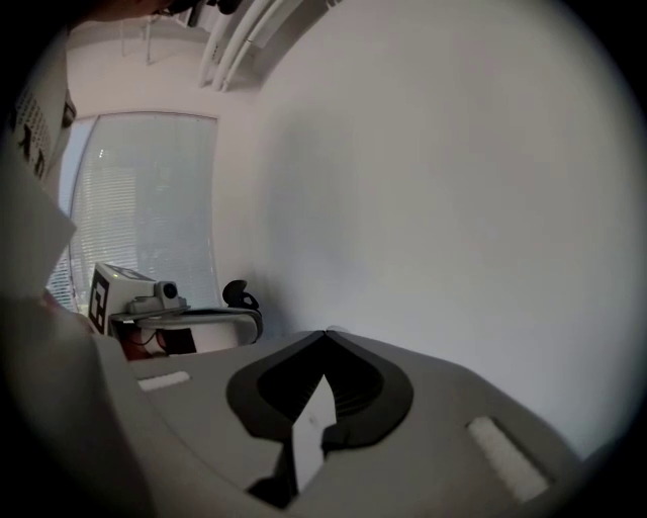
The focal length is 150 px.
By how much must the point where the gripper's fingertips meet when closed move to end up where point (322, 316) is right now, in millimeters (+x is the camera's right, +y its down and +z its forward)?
(1, 222, 572)

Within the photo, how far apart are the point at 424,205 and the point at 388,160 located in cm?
17.0

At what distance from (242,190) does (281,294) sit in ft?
3.328

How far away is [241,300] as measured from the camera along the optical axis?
843 mm

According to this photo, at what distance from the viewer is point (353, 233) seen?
19.93 inches

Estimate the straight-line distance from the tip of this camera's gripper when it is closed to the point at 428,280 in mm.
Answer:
366

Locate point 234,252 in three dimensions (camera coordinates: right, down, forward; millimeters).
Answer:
(-773, -37, 1194)

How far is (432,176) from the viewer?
0.999 feet

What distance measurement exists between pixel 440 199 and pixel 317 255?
1.582ft

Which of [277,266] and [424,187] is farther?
[277,266]

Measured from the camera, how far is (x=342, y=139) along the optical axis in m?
0.480

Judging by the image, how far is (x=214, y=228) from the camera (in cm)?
109.2

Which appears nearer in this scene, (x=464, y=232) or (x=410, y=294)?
(x=464, y=232)

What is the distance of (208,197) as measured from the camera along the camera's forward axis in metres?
1.052

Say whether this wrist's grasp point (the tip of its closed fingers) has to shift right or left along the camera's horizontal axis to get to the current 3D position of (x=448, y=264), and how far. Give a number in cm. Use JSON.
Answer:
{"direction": "right", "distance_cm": 30.5}

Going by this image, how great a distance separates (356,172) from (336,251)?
289mm

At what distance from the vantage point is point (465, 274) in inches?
10.95

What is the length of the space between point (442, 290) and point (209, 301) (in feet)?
4.859

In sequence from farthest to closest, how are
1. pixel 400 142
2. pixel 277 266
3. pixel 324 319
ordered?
pixel 277 266
pixel 324 319
pixel 400 142

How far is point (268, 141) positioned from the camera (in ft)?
2.918

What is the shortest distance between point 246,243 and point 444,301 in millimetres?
1390

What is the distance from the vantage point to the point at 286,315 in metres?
0.933

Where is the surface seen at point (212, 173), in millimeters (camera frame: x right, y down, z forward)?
(-971, -726, 1055)

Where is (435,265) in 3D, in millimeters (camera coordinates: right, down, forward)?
(277, 22, 331)

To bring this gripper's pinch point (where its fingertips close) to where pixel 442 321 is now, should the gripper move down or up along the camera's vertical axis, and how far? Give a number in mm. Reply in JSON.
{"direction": "down", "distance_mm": 116}

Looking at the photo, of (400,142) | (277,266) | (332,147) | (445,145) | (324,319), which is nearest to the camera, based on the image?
(445,145)

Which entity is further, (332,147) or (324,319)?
(324,319)
